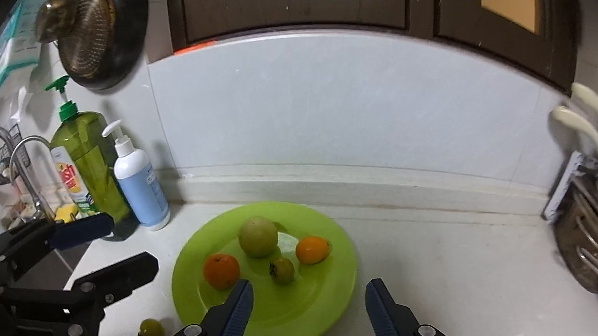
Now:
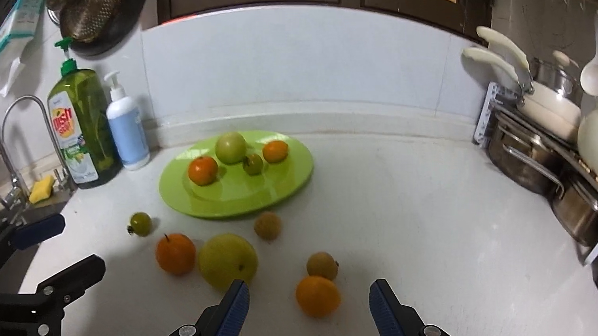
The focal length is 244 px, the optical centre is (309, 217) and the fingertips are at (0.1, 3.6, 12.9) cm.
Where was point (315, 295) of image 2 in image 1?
out of view
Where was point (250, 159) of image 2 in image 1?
[278, 267]
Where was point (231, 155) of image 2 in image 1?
[257, 249]
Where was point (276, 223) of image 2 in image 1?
out of view
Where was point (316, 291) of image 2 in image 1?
out of view
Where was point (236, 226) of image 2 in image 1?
out of view
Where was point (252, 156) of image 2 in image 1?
[280, 262]
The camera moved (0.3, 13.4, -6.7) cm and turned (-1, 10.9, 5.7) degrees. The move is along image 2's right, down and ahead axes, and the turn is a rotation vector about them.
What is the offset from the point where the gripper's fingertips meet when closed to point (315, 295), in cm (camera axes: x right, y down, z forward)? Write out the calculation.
Match in image 1: out of view, so can't triangulate
Estimated depth ≈ 17.8 cm
Right of the camera ≈ 0.5 cm
Down from the camera ≈ 5.9 cm
Offset = (right, down, depth) - fingertips = (0.5, 5.9, 17.8) - (0.1, 3.6, 12.9) = (0.4, 2.3, 4.9) cm
Would the fingertips close on that exact spot? no
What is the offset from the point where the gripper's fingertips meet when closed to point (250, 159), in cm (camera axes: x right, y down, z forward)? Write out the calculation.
Match in image 1: (278, 267)
Lens distortion: small
Without the rotation = (278, 267) rotated by (1, -10.9, -5.7) degrees = (235, 270)
Shift in y = 270 - 159 = 111 px
Pixels from centre = 270 - 217 = 53 px
Depth = (focal length * move down - pixels from centre * move ahead) / shift = (244 * 13.4 - 53 * (-6.7)) / 111 = (3269.6 - (-355.1)) / 111 = 3624.7 / 111 = 32.7 cm
Right of the camera ≈ -8.1 cm
Down from the camera ≈ -8.1 cm
Offset = (right, down, depth) - fingertips = (-8.1, -8.1, 32.7) - (0.1, 3.6, 12.9) = (-8.2, -11.7, 19.8) cm
Would the fingertips close on that exact spot? no
